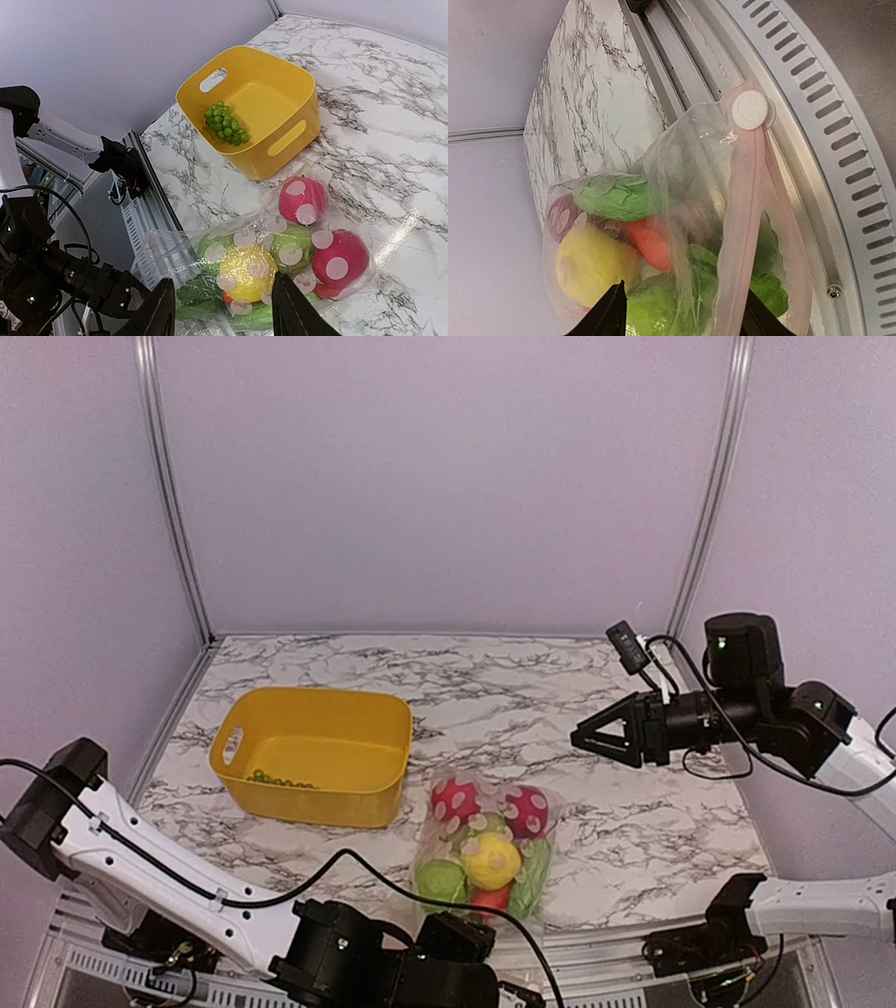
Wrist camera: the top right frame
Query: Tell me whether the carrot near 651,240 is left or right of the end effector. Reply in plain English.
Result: The carrot near 651,240 lies to the gripper's left.
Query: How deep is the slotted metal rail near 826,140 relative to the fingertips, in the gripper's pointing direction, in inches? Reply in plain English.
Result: The fingertips would draw even with the slotted metal rail near 826,140 after a forward move of 2.2 inches.
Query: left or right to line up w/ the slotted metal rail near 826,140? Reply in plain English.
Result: With respect to the fingers, the slotted metal rail near 826,140 is located on the right.
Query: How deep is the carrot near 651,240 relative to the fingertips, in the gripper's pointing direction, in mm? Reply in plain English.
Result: Counting only the direction the gripper points, the carrot near 651,240 is ahead of the jaw tips by 85 millimetres.
